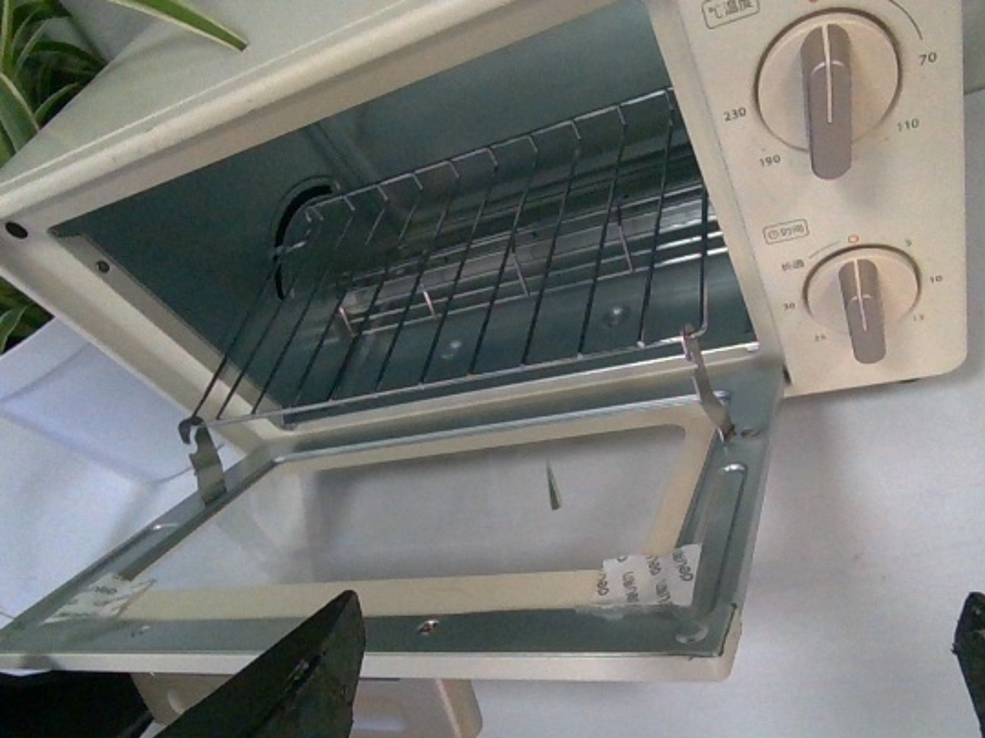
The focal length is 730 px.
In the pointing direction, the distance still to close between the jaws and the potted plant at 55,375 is 11.3 inches.
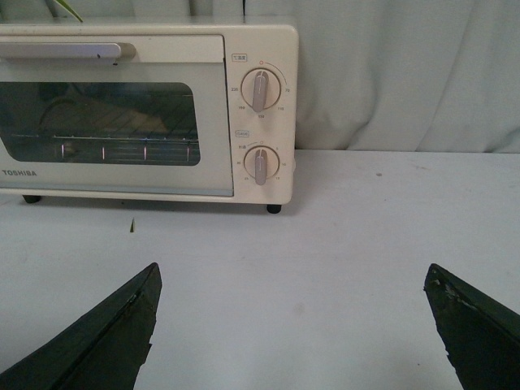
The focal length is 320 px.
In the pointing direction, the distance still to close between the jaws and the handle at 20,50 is 9.2 inches.
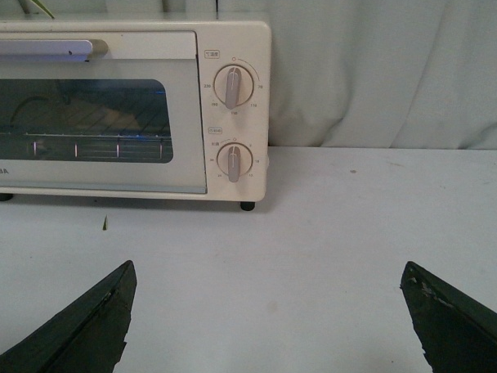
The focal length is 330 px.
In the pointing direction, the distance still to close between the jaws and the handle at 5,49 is 9.1 inches.
